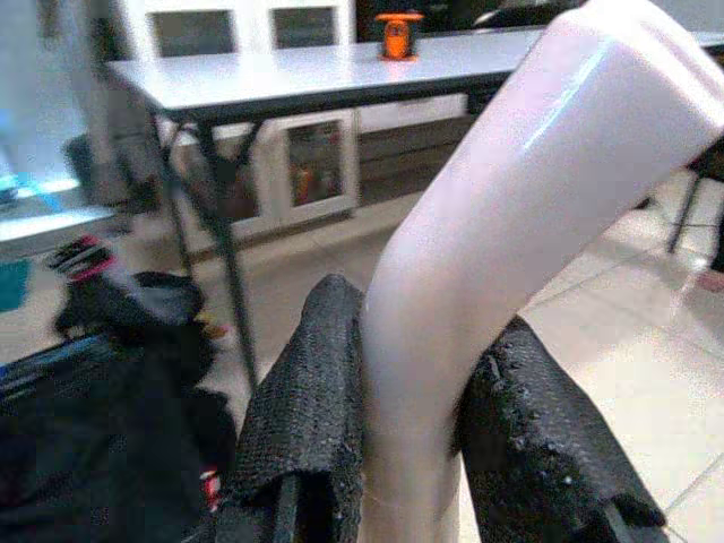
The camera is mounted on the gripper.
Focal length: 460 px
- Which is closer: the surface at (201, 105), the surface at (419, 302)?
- The surface at (419, 302)
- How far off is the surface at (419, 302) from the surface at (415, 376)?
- About 0.5 inches
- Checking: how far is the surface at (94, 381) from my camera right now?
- About 31.7 inches
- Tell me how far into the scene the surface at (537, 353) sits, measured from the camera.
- About 2.7 inches
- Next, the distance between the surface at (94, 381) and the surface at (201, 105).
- About 21.4 inches
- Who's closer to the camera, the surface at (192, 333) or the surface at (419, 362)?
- The surface at (419, 362)
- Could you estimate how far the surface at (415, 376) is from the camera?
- About 2.8 inches
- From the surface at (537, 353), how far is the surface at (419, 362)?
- About 0.7 inches
